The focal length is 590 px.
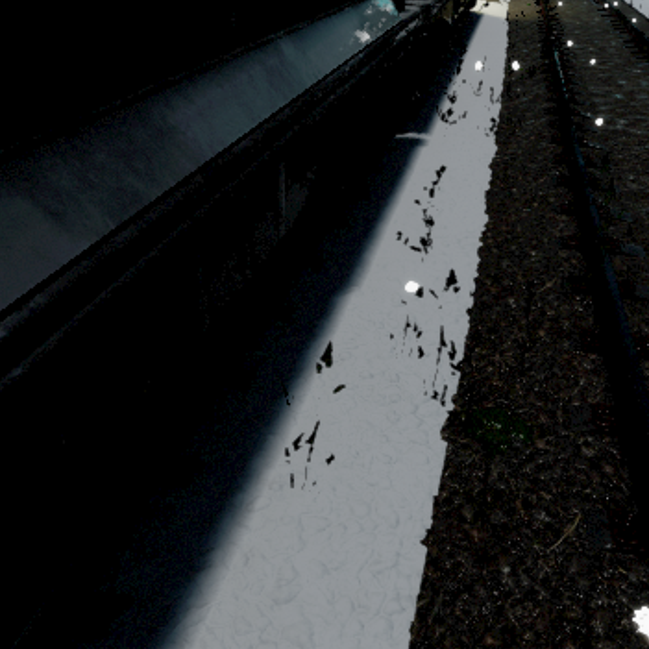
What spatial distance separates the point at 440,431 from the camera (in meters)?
3.17

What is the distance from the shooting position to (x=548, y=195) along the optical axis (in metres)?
5.63

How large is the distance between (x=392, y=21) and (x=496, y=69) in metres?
7.00

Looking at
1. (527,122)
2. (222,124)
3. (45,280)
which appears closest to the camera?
(45,280)

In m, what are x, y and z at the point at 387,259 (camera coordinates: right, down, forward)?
(0.52, -0.50, 4.60)

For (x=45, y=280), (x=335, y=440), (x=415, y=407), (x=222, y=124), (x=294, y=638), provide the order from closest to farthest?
(x=45, y=280)
(x=294, y=638)
(x=222, y=124)
(x=335, y=440)
(x=415, y=407)

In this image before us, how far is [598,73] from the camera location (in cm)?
1044

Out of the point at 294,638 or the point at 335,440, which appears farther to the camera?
the point at 335,440

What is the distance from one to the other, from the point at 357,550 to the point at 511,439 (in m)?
0.91

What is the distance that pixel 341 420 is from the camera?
10.4 ft

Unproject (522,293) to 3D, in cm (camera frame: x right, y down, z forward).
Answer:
(147, -23, 419)

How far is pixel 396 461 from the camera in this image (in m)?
2.96

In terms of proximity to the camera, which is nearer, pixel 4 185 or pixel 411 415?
pixel 4 185

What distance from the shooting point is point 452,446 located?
121 inches

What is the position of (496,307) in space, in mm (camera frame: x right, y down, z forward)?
(1248, -117, 4104)

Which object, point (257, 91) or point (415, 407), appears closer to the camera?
point (257, 91)

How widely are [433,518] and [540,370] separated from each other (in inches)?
48.8

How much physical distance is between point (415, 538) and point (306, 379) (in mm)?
1145

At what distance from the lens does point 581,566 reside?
2300 millimetres

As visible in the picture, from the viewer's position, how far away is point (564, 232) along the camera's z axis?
491 cm

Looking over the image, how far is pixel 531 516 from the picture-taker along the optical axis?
2567 millimetres

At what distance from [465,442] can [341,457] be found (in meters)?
0.67

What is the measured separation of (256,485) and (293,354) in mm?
991
